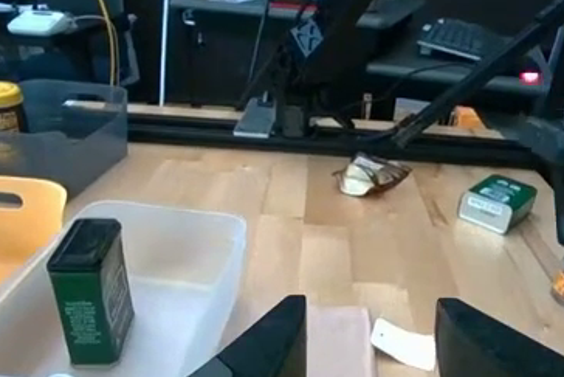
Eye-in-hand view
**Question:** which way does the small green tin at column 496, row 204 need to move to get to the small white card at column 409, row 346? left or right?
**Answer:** left

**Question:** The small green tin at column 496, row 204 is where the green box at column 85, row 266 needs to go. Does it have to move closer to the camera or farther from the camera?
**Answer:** farther

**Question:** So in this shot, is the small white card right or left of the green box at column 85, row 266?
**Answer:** right

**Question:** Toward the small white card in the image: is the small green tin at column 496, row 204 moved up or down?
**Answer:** down

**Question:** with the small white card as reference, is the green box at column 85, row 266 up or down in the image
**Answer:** up

